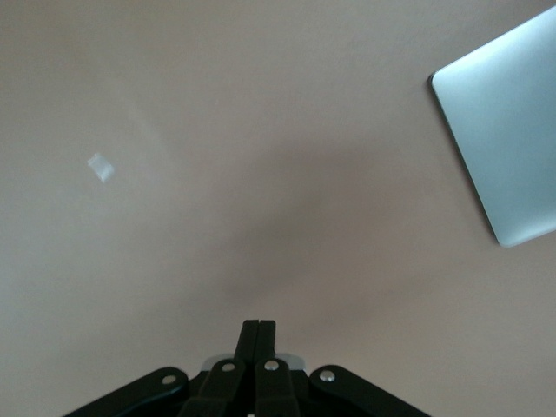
Estimate depth: the laptop at 512,129. Give it in cm. Leave out the unit. Answer: 34
Is the spot at pixel 76,66 farther from the camera than the spot at pixel 55,192, or is it the other way around? Answer: spot at pixel 55,192
Quick one: the spot at pixel 182,396 nearer the lens than the spot at pixel 273,341? Answer: Yes.
